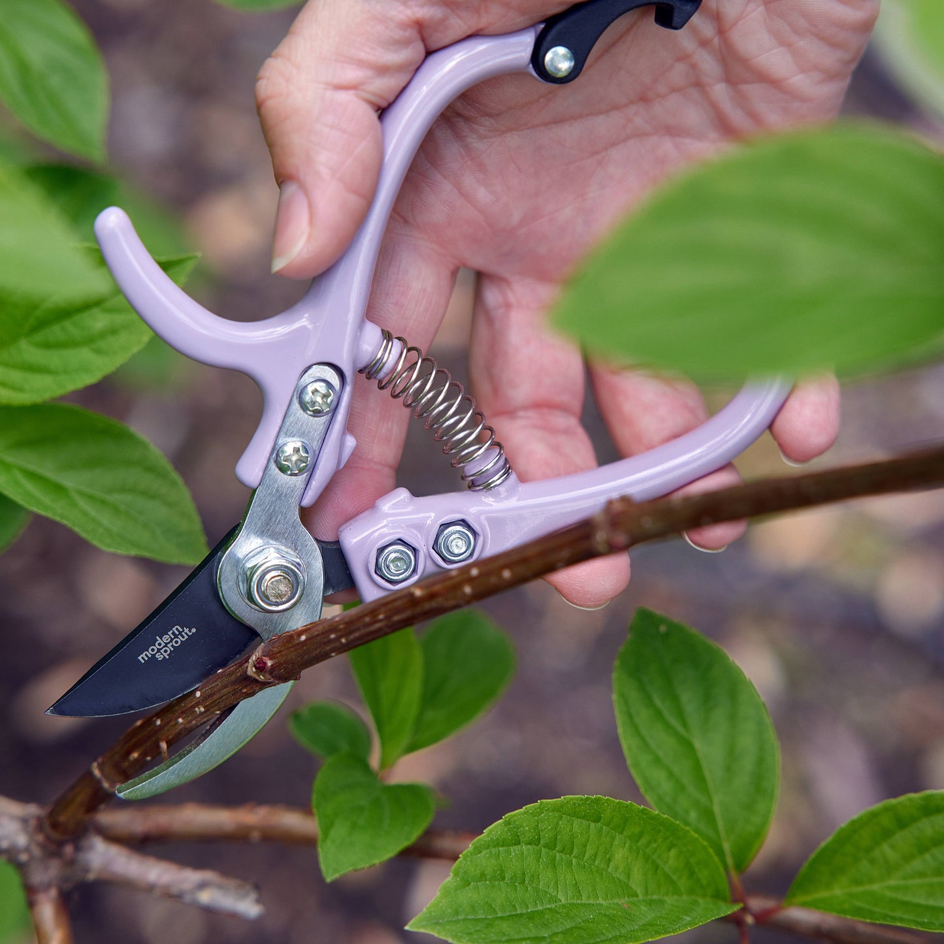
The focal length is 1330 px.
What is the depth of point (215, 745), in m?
0.256
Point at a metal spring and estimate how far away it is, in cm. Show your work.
Pixel: (440, 411)
Edge pixels: (381, 330), (502, 481)
Size in the image = √((502 − 381)² + (481 − 330)²) = 193 px
Physical size ≈ 4.1 cm
Distance from the camera = focal length × physical size / size in the image = 1330 × 4.1 / 193 = 28.3 cm
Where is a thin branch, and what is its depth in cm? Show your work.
Pixel: (243, 826)
Edge pixels: (95, 818), (469, 840)
Size in the image = √((469 − 95)² + (840 − 818)²) = 375 px
Physical size ≈ 7.9 cm
Distance from the camera = focal length × physical size / size in the image = 1330 × 7.9 / 375 = 28.0 cm
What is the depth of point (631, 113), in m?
0.345
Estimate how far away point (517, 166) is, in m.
0.337
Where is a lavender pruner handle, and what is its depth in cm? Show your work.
Pixel: (333, 291)
Edge pixels: (239, 476), (534, 27)
Size in the image = √((534 − 239)² + (476 − 27)²) = 537 px
Physical size ≈ 10.8 cm
Distance from the camera = focal length × physical size / size in the image = 1330 × 10.8 / 537 = 26.7 cm
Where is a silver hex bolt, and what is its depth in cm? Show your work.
Pixel: (272, 579)
Edge pixels: (254, 551), (290, 609)
Size in the image = √((290 − 254)² + (609 − 551)²) = 68 px
Physical size ≈ 1.3 cm
Distance from the camera = focal length × physical size / size in the image = 1330 × 1.3 / 68 = 25.4 cm
